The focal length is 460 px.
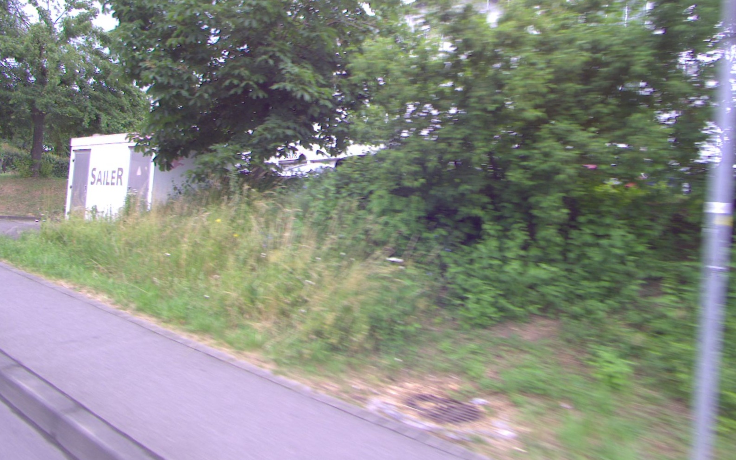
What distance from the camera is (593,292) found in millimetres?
5077

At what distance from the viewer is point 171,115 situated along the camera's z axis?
854 cm

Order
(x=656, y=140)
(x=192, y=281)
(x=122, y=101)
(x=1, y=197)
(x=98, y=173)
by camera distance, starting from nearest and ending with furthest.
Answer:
(x=656, y=140), (x=192, y=281), (x=98, y=173), (x=1, y=197), (x=122, y=101)

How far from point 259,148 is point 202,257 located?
9.21 ft

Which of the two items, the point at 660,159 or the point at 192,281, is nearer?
the point at 660,159

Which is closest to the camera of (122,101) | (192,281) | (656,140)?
(656,140)

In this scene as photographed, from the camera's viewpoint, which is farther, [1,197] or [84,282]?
[1,197]

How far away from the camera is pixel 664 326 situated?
4526 mm

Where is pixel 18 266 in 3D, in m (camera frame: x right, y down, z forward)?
(-5.35, 0.55, 7.06)

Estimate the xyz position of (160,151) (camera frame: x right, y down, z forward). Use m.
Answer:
(-4.69, -1.72, 10.40)

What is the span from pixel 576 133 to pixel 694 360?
7.92 ft

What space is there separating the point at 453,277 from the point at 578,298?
1.44 m

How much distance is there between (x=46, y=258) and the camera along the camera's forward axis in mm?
7188

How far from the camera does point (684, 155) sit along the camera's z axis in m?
5.12

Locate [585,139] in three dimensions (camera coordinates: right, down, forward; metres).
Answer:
(2.28, -0.92, 4.75)

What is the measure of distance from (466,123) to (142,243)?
17.4 feet

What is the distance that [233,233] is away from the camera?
7459 millimetres

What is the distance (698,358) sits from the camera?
3.95 metres

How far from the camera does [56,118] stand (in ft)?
54.7

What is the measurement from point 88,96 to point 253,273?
52.1ft

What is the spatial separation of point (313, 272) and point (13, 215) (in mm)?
13935

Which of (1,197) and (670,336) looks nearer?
(670,336)

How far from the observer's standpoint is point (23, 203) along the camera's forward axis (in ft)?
50.3
